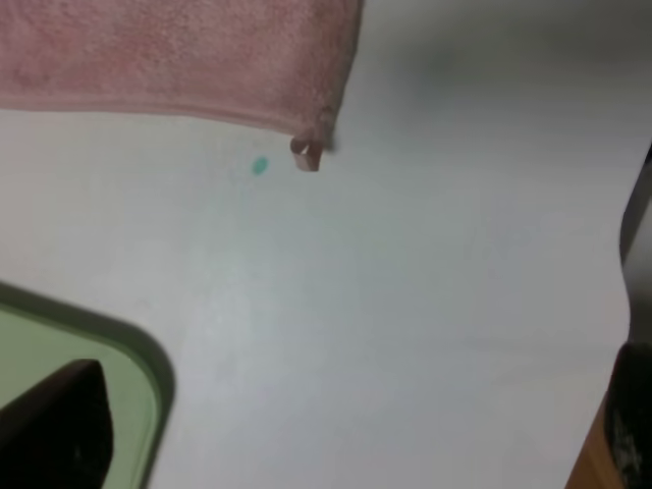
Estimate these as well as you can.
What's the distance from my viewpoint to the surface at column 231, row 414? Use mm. About 304 mm.
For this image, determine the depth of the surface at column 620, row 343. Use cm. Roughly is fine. About 29 cm.
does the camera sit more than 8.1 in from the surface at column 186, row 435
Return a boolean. True
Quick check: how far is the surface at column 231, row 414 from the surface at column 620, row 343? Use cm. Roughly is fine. About 19 cm.
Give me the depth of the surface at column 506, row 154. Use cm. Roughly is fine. About 27 cm.
